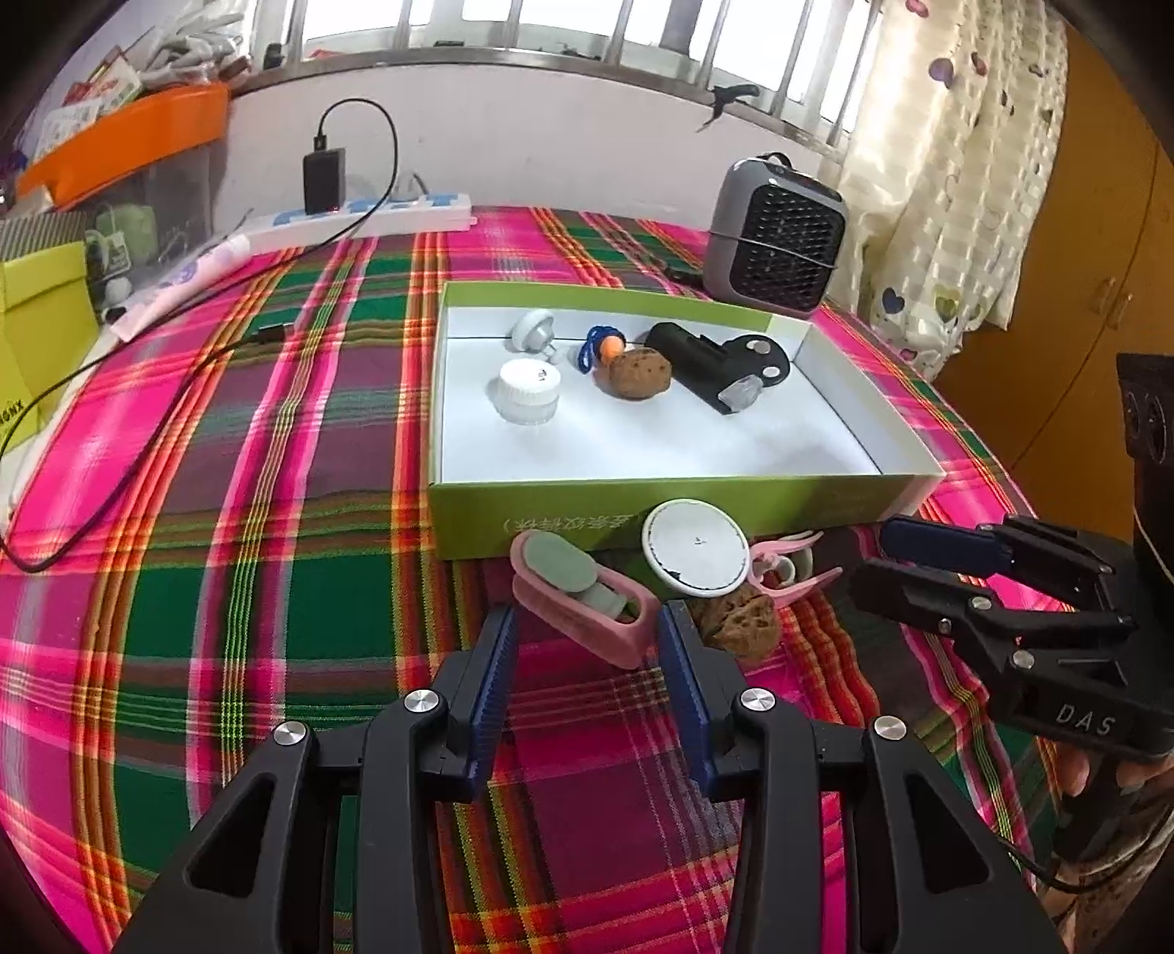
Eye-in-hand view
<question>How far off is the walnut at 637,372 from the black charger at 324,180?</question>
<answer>The vector from the black charger at 324,180 to the walnut at 637,372 has a length of 37.9 centimeters.</answer>
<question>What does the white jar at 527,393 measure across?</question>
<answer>The white jar at 527,393 has a width of 2.9 centimeters.</answer>
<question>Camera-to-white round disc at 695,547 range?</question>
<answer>The distance between the lens and the white round disc at 695,547 is 12.9 centimeters.</answer>
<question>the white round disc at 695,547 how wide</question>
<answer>The width of the white round disc at 695,547 is 3.4 centimeters.</answer>
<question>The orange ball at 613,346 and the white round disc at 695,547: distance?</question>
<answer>The white round disc at 695,547 lies at a distance from the orange ball at 613,346 of about 12.8 centimeters.</answer>
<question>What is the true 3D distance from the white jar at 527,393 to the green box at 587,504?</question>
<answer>distance from the white jar at 527,393 to the green box at 587,504 is roughly 6.8 centimeters</answer>
